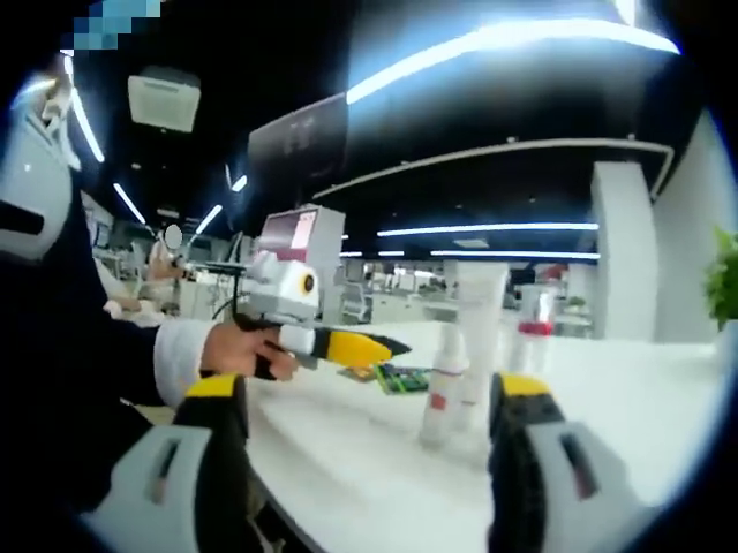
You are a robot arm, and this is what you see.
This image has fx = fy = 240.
Tell which is farther away: the point at (x=309, y=380) or the point at (x=534, y=202). Tell me briefly.
=> The point at (x=534, y=202) is deeper.
Distance, the point at (x=309, y=380) to the point at (x=287, y=440)? Tell me briefly.
=> Somewhere around 161 millimeters.
Checking: how far is the point at (x=375, y=386) from my camera right now? Tell me briefly.
=> Looks like 352 millimeters.
